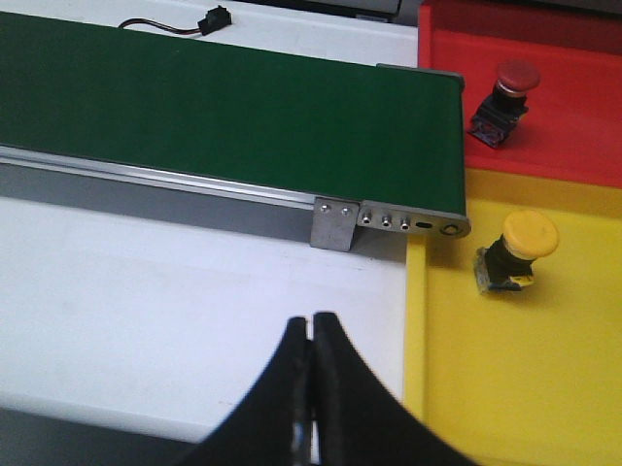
* **camera depth of the yellow button at pixel 532,237:** 13 inches
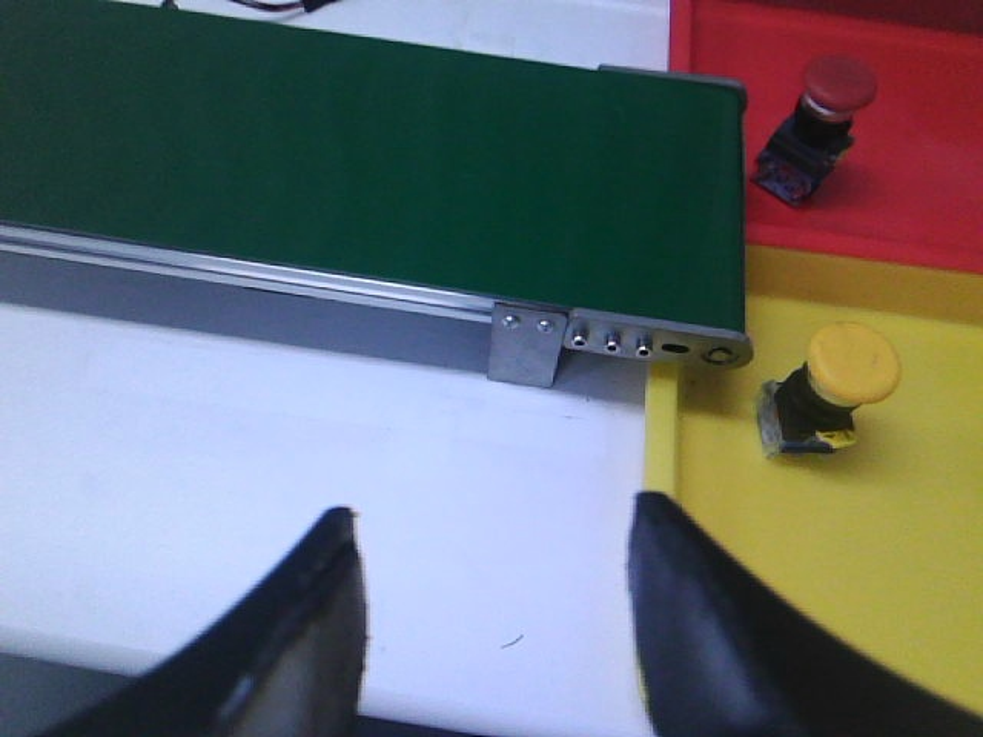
* **camera depth of the yellow button at pixel 854,367:** 12 inches
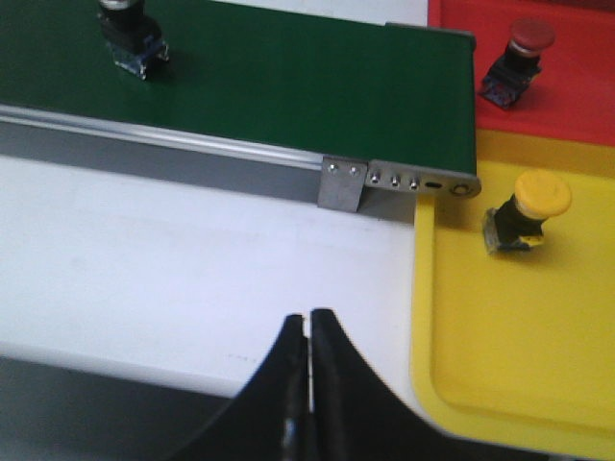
* **camera depth of the yellow tray at pixel 513,330:** 14 inches
